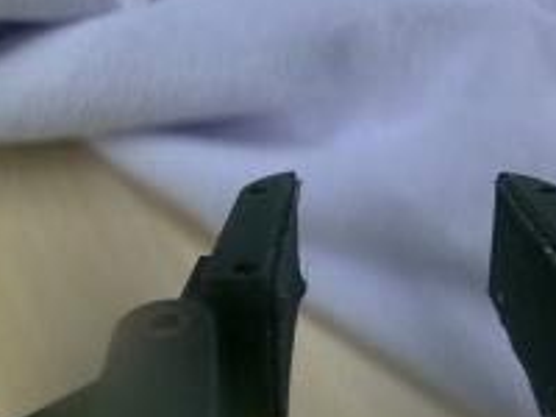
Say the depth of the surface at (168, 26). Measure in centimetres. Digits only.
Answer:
20.2
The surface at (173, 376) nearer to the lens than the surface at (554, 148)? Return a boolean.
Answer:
True
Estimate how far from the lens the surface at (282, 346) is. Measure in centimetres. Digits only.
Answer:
7.5
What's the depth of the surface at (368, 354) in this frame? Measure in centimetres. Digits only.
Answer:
15.4
